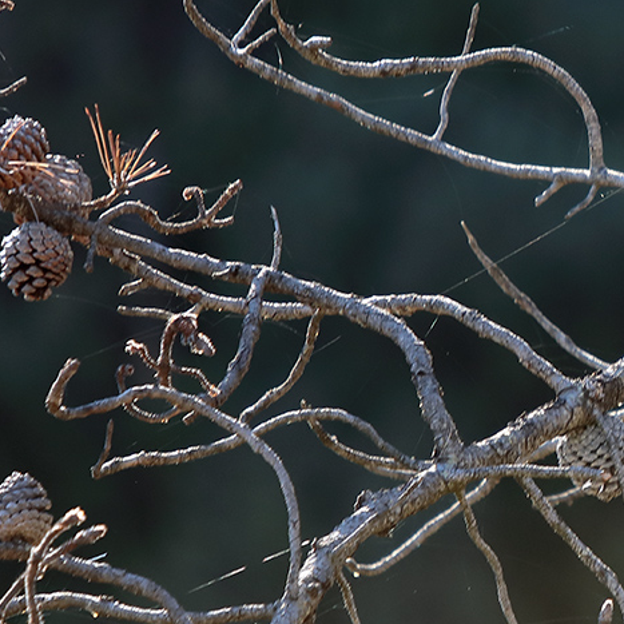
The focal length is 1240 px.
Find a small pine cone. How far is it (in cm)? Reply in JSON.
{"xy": [600, 454], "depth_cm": 75.9}
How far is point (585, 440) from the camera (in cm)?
76.6
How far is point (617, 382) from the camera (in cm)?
73.9
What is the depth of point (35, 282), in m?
0.72
